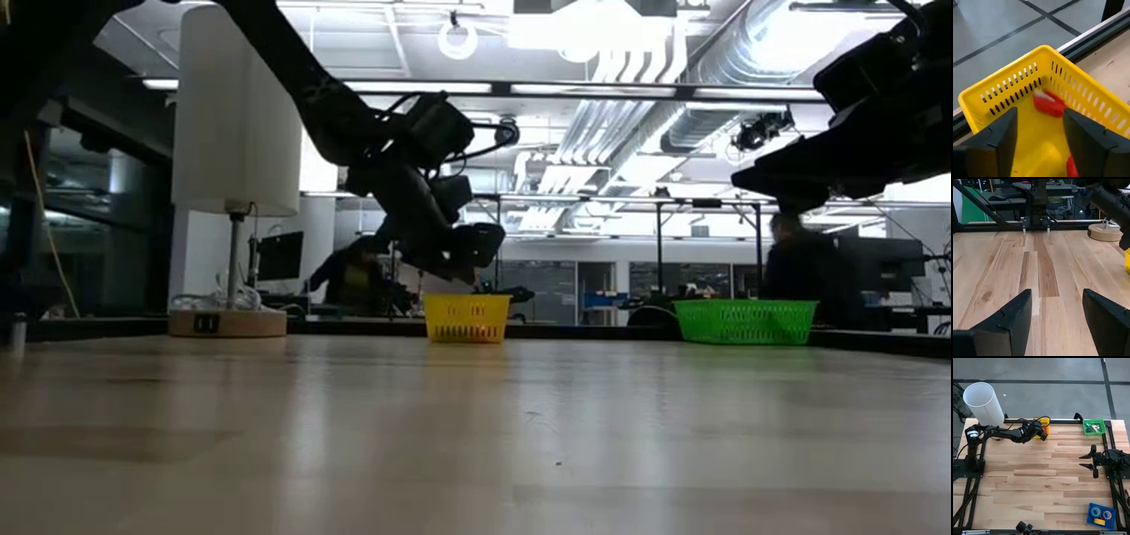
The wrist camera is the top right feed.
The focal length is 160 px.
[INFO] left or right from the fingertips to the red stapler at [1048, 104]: right
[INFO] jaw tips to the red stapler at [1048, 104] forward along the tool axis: 2.5 in
